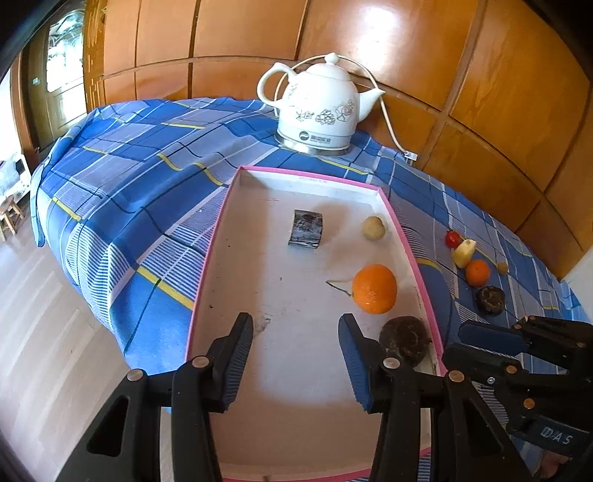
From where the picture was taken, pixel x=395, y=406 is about 54 millimeters away.
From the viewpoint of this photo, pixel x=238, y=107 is 524 millimeters away.
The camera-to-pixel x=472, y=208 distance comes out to 416 millimeters.
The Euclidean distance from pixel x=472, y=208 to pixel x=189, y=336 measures 596 millimeters.
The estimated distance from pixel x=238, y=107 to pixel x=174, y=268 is 552 millimeters.
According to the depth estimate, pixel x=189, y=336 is 124 millimeters from the camera.
